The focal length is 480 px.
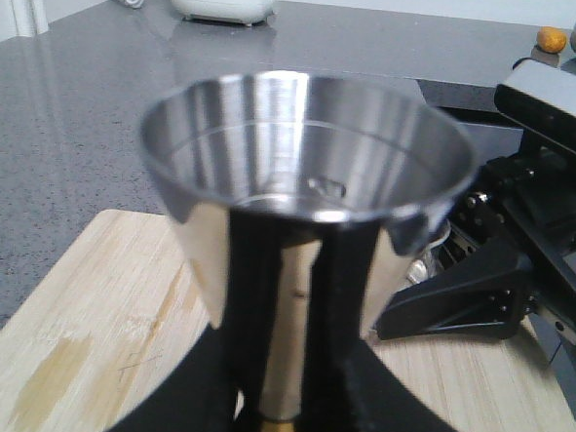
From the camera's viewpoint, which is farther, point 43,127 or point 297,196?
point 43,127

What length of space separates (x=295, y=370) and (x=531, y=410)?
0.660 ft

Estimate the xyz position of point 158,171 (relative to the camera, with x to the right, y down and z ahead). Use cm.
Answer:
(-1.9, -0.6, 6.8)

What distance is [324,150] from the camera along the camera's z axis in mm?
116

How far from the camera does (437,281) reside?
23.7 cm

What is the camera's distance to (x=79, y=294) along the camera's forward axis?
0.876 ft

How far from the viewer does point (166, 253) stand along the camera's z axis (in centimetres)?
30.4

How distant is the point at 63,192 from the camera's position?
385 millimetres

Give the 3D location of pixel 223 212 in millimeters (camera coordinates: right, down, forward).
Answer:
(-8, 0, 60)

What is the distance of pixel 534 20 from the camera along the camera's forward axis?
48.16 inches

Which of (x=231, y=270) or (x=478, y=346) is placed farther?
(x=478, y=346)

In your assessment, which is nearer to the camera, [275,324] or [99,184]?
[275,324]

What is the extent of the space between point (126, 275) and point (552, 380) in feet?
0.768

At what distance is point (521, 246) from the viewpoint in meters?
0.247

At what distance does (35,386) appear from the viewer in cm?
21.7

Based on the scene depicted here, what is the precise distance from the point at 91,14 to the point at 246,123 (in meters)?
0.957

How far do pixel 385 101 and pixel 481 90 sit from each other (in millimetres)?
719

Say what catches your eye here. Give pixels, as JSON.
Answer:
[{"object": "white appliance", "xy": [223, 1]}]
